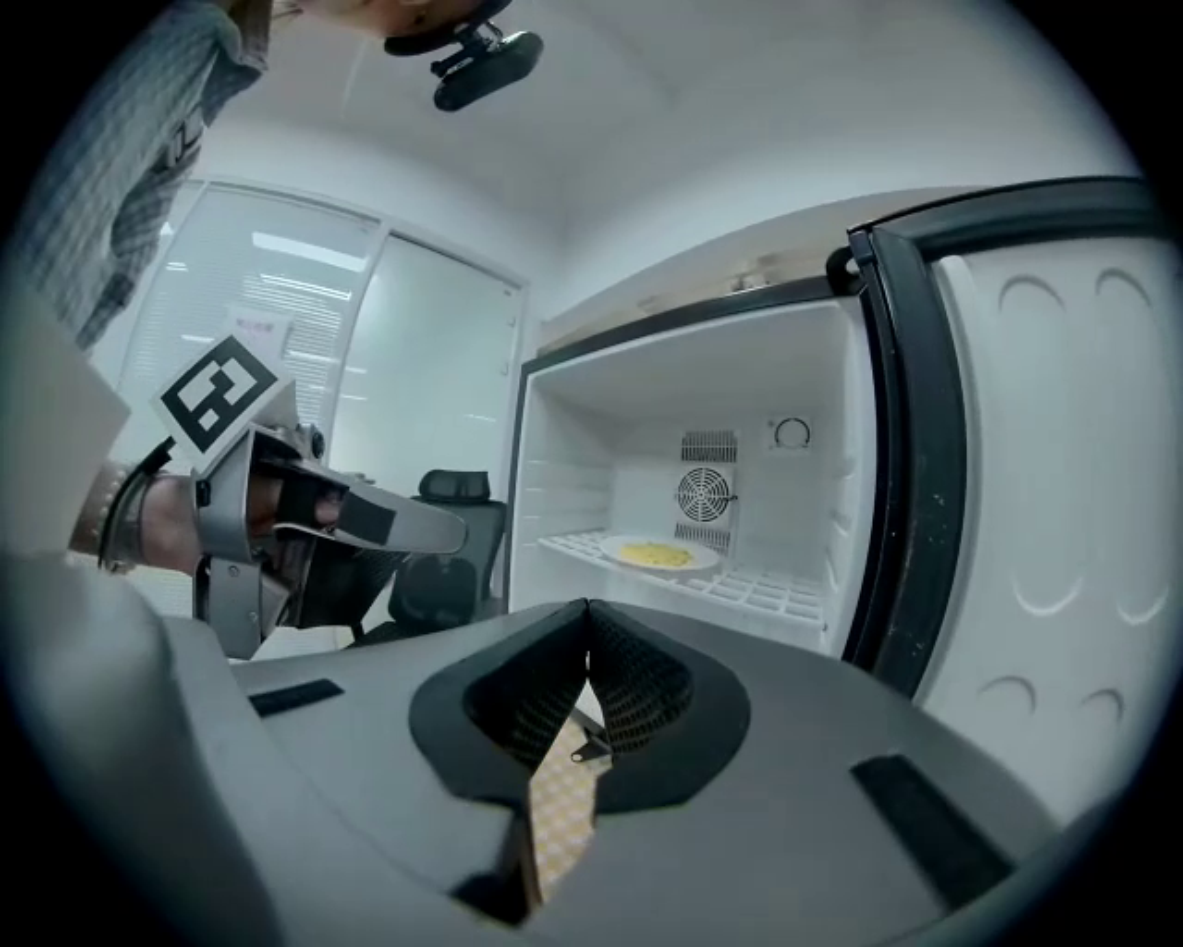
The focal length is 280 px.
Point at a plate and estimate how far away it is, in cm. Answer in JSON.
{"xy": [705, 557], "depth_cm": 31.8}
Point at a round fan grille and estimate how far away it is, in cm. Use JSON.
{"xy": [705, 494], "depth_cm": 39.5}
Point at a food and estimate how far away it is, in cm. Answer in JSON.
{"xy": [642, 553], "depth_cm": 32.7}
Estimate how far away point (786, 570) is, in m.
0.311
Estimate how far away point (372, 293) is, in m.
1.041
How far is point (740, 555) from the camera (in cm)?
35.9
